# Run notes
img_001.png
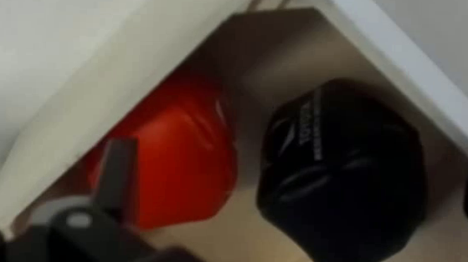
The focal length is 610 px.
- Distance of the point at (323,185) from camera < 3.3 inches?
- No.
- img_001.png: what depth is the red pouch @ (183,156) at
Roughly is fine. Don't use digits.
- Eight inches.
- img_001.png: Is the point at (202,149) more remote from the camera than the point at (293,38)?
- No.
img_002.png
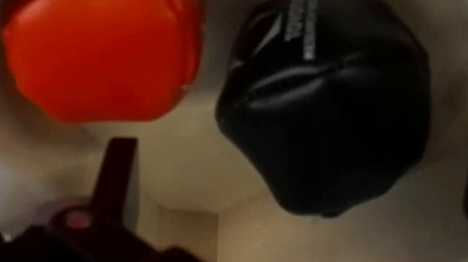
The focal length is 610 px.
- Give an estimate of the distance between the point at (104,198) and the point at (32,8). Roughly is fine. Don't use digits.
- Two inches.
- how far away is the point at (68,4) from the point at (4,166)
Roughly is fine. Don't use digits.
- Two inches.
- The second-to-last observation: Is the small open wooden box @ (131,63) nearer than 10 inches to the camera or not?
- Yes.
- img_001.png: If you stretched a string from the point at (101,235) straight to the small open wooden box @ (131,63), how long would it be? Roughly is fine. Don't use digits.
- Three inches.
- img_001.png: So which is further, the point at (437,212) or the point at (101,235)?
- The point at (437,212).
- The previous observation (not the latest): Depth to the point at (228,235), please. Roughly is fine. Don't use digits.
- Eleven inches.
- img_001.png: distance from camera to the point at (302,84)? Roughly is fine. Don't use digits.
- Nine inches.
